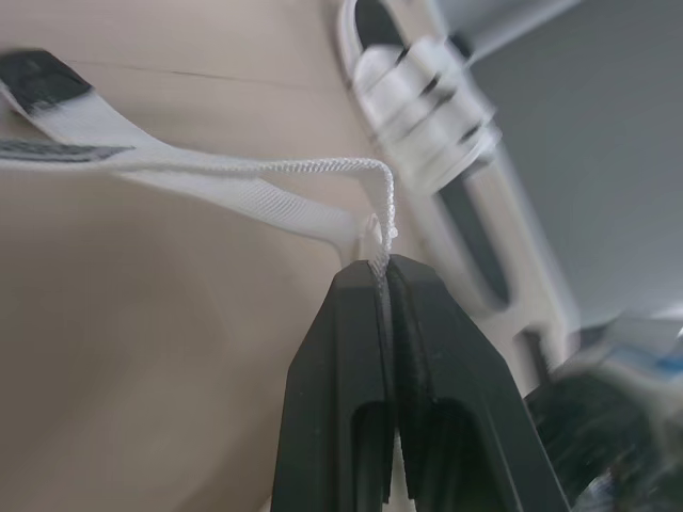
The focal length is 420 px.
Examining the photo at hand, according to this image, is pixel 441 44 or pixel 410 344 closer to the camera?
pixel 410 344

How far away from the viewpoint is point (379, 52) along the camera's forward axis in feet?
0.959

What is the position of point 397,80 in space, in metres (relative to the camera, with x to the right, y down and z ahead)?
(0.037, -0.120, 0.288)

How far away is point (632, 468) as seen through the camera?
197 mm

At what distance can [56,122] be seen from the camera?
11.5 cm

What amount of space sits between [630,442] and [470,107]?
0.214 m

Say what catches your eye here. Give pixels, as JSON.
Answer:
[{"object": "white strap", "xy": [213, 180]}]

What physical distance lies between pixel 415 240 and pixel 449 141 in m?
0.074

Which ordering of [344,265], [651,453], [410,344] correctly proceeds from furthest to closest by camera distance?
[651,453] → [344,265] → [410,344]

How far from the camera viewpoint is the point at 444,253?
1.038ft

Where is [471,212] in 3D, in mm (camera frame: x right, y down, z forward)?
(110, -36, 361)

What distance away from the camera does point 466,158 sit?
29.3 centimetres

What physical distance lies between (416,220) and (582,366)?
149 mm

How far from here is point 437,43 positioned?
290 millimetres

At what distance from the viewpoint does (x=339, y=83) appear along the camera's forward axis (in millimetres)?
316

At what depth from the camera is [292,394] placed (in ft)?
0.202

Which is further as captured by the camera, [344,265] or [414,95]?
[414,95]

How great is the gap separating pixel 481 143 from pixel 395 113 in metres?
0.065
